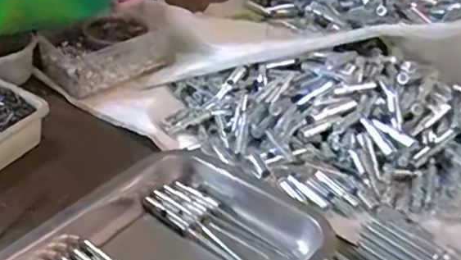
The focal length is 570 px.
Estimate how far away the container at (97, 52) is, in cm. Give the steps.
Opposite edges: (42, 71), (169, 35)
Physical span ≈ 16.7 cm
Apparent span = sqrt((169 - 42)^2 + (71 - 35)^2) = 132 px
Depth = focal length * physical span / apparent span = 570 * 16.7 / 132 = 72.1 cm
